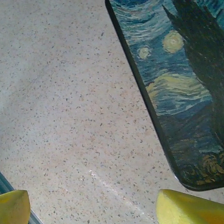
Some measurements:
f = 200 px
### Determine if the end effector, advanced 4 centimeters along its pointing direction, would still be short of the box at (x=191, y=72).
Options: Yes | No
Yes

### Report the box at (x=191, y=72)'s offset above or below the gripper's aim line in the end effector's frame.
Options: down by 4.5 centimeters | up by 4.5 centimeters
up by 4.5 centimeters

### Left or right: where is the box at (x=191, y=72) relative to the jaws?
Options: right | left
right

